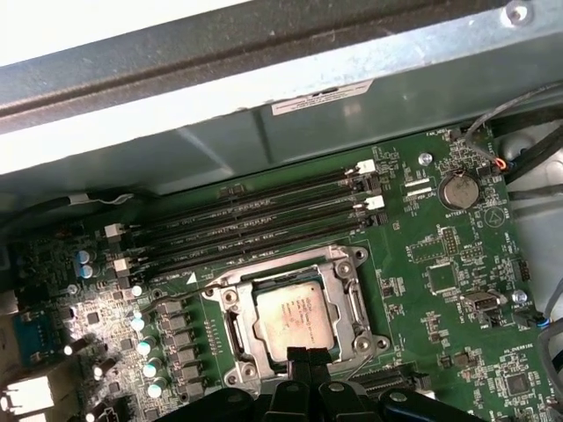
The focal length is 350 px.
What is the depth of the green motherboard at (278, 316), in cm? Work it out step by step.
True size ≈ 30.1 cm
Opposite edges: (28, 365), (526, 268)
Size in pixels = √((526 - 28)² + (365 - 268)²) = 507 px
Depth = focal length × true size / size in pixels = 350 × 30.1 / 507 = 20.8 cm
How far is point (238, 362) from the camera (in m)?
0.207
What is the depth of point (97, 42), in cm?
6.2
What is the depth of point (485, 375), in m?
0.210
